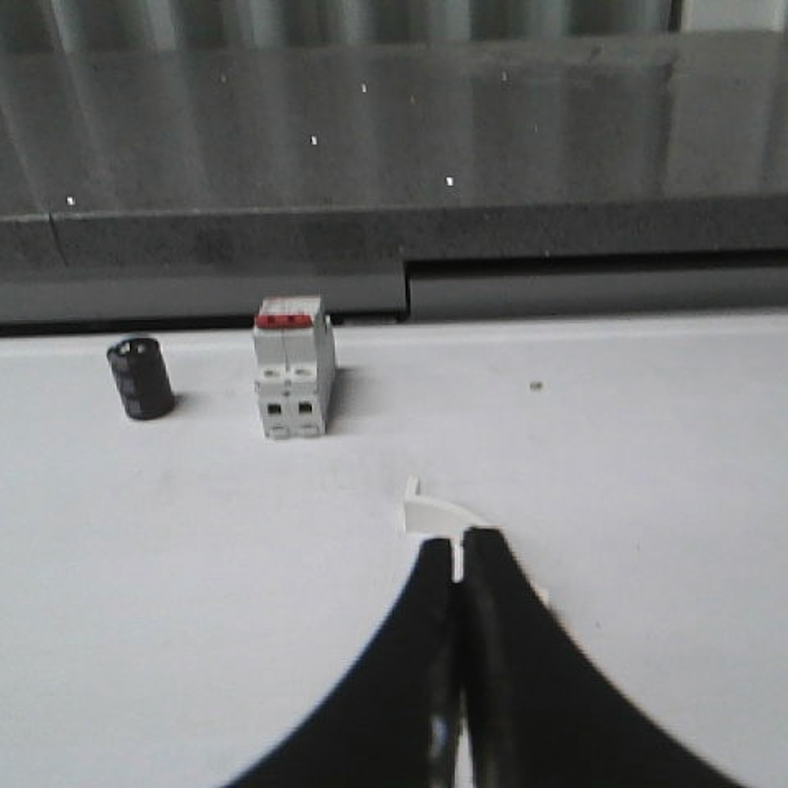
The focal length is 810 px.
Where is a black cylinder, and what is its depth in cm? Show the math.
Position in the image: (137, 361)
Edge pixels: (129, 339), (152, 418)
Span in the image = sqrt((152 - 129)^2 + (418 - 339)^2) = 82 px
Physical span: about 5.0 cm
Distance = focal length * physical span / span in the image = 810 * 5.0 / 82 = 49.4 cm
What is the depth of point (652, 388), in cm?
51.3
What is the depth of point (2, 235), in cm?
53.7
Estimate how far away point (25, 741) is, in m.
0.322
